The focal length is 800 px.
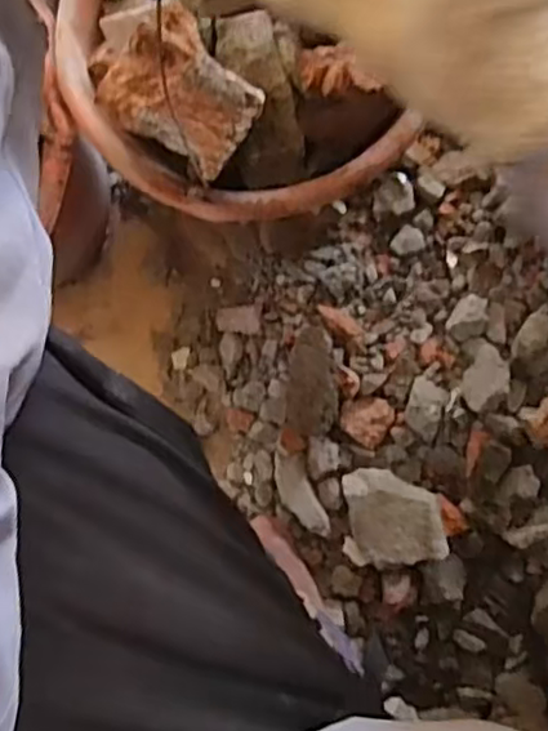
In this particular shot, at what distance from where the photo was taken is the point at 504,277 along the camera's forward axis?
0.618m

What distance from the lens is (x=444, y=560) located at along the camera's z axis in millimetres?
633

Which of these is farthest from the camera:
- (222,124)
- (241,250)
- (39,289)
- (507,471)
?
(241,250)

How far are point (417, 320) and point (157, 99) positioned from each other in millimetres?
278

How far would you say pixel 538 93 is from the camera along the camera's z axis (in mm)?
284

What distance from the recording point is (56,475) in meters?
0.333

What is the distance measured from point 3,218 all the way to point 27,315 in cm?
4.1

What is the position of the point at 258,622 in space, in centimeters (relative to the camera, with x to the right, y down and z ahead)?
(-0.7, 12.4, 39.6)

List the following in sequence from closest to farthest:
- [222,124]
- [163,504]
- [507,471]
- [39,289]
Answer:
1. [39,289]
2. [163,504]
3. [222,124]
4. [507,471]

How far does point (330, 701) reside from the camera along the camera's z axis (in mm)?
405

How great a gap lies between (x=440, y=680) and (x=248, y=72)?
0.479 m

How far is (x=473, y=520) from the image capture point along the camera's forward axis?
0.621 metres

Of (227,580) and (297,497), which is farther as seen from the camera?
(297,497)

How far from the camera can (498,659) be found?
631 millimetres

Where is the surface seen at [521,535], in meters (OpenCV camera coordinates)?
(0.187, 0.127, 0.606)

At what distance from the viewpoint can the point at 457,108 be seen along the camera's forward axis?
0.298 m

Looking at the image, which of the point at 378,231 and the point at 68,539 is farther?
the point at 378,231

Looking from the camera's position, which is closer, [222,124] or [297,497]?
[222,124]

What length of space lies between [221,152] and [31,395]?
20.2 cm

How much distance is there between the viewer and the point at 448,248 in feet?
2.039

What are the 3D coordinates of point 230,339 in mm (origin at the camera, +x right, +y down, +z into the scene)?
(-36, -22, 650)

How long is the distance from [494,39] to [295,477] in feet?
1.361

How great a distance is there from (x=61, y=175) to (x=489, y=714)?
50.0cm
